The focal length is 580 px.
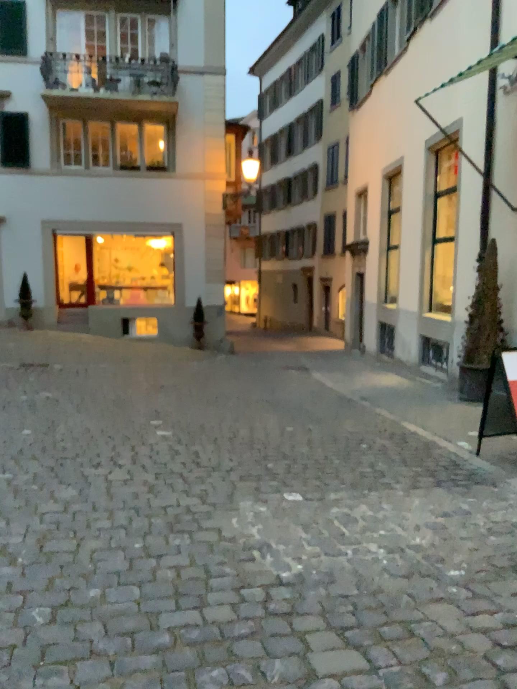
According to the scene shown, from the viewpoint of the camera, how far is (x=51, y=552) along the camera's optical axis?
112 inches

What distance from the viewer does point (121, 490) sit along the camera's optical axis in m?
3.78

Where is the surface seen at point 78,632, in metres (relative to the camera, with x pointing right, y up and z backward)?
(-0.68, -1.12, -2.20)

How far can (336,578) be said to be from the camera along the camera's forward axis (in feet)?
9.06

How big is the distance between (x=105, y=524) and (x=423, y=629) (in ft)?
5.71

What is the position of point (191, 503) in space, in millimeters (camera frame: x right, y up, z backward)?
(-411, -1033, -3602)

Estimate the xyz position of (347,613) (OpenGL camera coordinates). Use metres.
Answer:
(0.38, -1.17, -2.45)

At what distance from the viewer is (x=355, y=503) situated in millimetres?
3828

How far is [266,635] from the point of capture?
2.26 meters

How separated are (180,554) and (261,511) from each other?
2.52 ft

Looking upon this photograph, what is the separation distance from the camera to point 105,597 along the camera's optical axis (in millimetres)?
2455

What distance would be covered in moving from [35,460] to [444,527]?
2.90 m

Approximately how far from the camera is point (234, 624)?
2.31m

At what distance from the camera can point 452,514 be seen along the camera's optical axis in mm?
3783

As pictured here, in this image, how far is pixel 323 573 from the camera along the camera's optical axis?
9.20 feet
